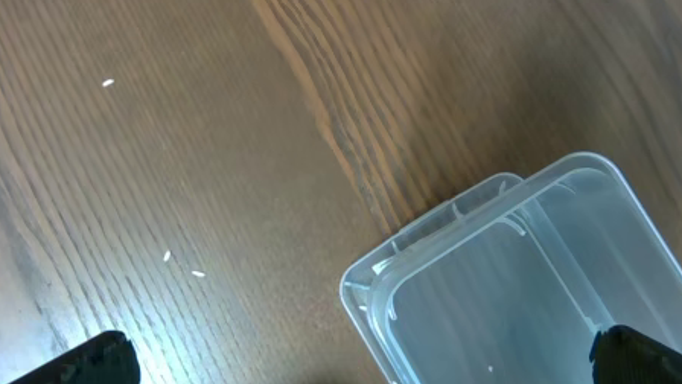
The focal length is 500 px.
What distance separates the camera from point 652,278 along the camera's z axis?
0.324 metres

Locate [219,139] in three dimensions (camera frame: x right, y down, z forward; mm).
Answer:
(-75, -33, 312)

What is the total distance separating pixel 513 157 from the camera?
330mm

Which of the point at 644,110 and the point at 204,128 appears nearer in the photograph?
the point at 204,128

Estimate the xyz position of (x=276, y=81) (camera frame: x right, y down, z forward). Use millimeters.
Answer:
(-41, -71, 320)

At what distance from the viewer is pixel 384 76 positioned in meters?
0.328

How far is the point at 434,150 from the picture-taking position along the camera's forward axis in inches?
12.78

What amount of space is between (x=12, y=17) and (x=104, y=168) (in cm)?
11.1

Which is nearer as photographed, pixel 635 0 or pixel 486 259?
pixel 486 259

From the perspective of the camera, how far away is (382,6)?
334mm

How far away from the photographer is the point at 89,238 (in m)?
0.297

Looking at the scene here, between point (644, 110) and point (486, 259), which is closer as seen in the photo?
point (486, 259)

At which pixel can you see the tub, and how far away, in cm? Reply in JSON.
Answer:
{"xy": [539, 304], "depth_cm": 31.6}

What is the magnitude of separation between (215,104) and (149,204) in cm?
7.3

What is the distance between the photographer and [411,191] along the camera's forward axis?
0.320m

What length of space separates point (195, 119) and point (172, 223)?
65 millimetres

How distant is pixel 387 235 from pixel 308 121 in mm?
89

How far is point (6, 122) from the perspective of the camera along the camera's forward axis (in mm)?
301
